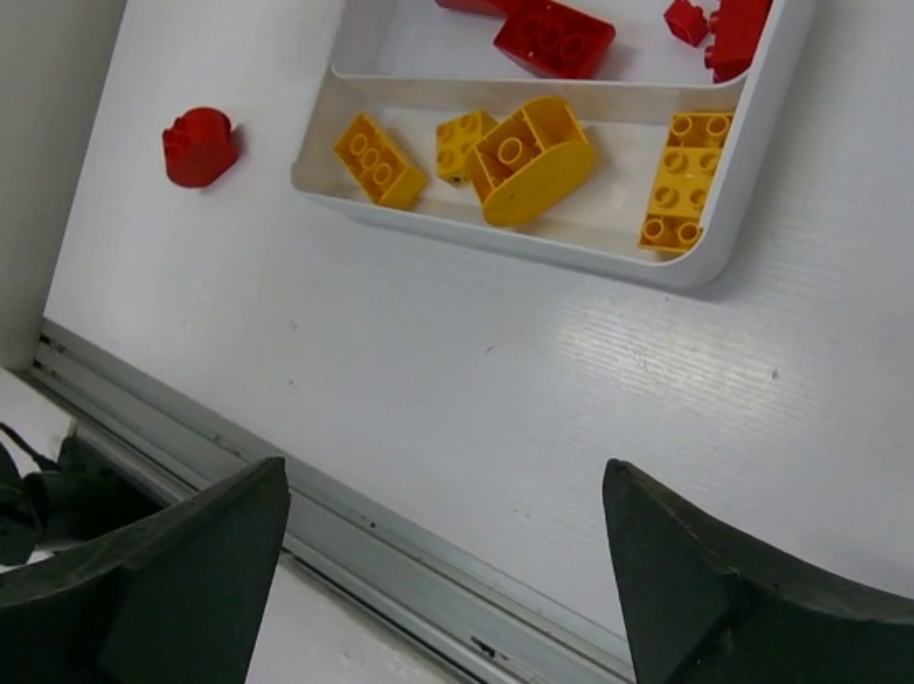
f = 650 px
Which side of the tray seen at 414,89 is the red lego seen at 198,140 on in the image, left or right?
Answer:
left
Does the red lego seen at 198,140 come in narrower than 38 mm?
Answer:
no
